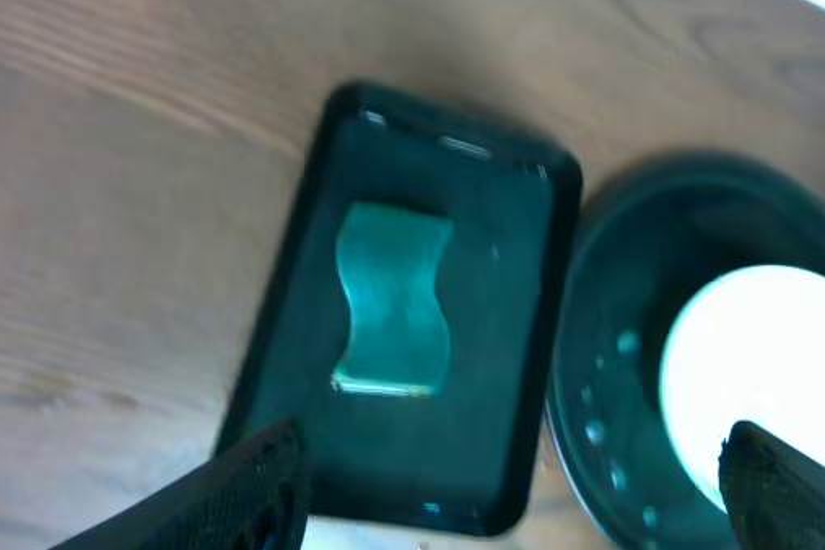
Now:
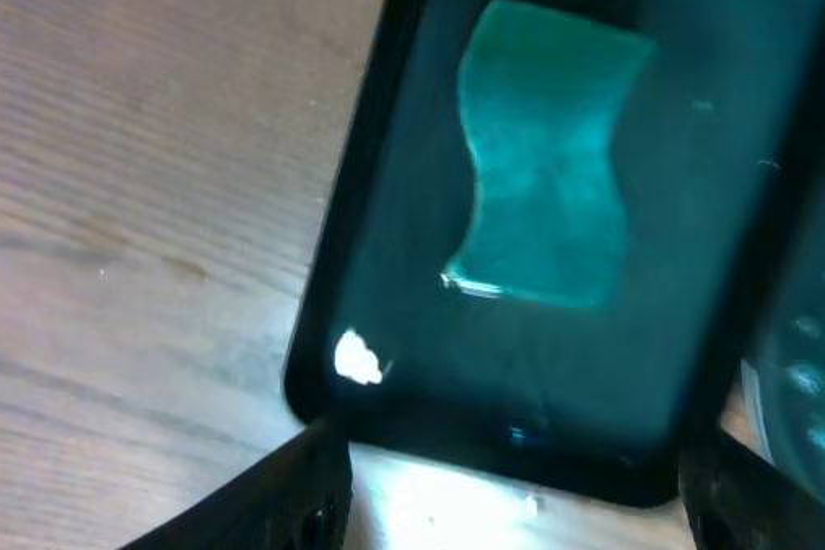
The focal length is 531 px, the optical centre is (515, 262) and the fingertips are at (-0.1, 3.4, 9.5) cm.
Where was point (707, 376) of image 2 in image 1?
[521, 437]
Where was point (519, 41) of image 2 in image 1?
[374, 226]
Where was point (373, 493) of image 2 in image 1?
out of view
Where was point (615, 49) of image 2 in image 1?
[432, 227]
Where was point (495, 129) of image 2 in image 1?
[362, 280]
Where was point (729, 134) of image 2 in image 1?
[510, 273]
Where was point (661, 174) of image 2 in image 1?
[472, 303]
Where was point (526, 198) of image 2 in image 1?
[385, 322]
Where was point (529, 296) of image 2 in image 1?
[392, 388]
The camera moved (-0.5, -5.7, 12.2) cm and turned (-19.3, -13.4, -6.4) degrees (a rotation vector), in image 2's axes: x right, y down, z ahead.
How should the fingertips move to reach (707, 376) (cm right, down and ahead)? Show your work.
In image 1: (521, 437)
Lens distortion: small
Corrected for the turn = (521, 437) rotated by (19.3, 13.4, 6.4) degrees = (636, 260)
Parallax in y = 260 - 376 = -116 px
Pixels from centre = 260 - 262 = -2 px
Depth = (focal length * move down - pixels from centre * move ahead) / parallax = (531 * (-5.7) - (-2) * 12.2) / (-116) = (-3026.7 - (-24.4)) / (-116) = -3002.3 / (-116) = 25.9 cm
Right of the camera = (x - centre x) * depth / focal length = (707 - 515) * 25.9 / 531 = 9.4 cm
Down from the camera = (y - centre y) * depth / focal length = (376 - 262) * 25.9 / 531 = 5.6 cm
From the fingertips = (right, down, depth) - fingertips = (9.4, 5.6, 25.9) - (-0.1, 3.4, 9.5) = (9.5, 2.2, 16.4) cm
Would the fingertips close on that exact spot? no
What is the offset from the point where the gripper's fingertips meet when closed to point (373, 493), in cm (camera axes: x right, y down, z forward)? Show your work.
In image 1: out of view, so can't triangulate
Depth by eye ~ 26.6 cm
Right of the camera ~ -7.2 cm
Down from the camera ~ 11.7 cm
From the fingertips = (right, down, depth) - fingertips = (-7.2, 11.7, 26.6) - (-0.1, 3.4, 9.5) = (-7.1, 8.3, 17.1) cm
Would the fingertips close on that exact spot? no
